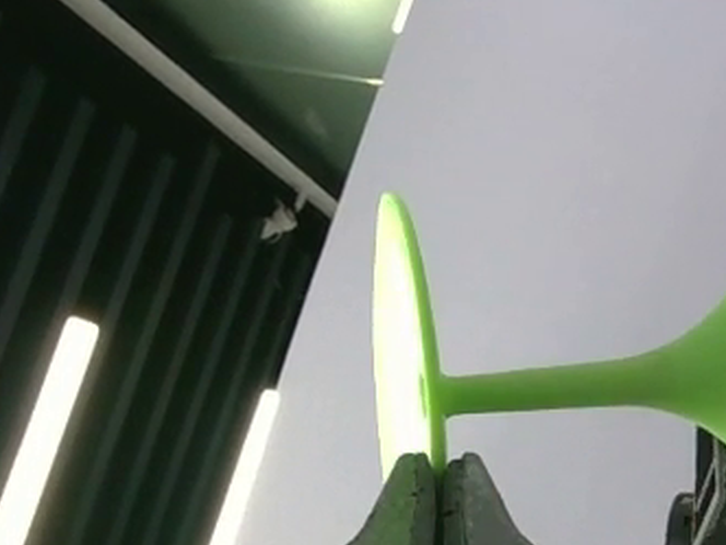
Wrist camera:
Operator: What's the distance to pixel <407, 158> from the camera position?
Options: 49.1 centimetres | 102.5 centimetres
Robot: 102.5 centimetres
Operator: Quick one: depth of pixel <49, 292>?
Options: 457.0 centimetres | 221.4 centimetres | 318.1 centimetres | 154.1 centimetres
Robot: 221.4 centimetres
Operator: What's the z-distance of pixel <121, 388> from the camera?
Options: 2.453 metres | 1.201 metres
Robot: 2.453 metres
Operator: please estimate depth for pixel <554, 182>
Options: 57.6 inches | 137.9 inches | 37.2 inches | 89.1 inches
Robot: 37.2 inches
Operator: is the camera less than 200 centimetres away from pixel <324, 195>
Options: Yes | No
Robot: No
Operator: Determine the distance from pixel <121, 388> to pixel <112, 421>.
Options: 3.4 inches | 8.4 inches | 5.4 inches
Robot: 3.4 inches
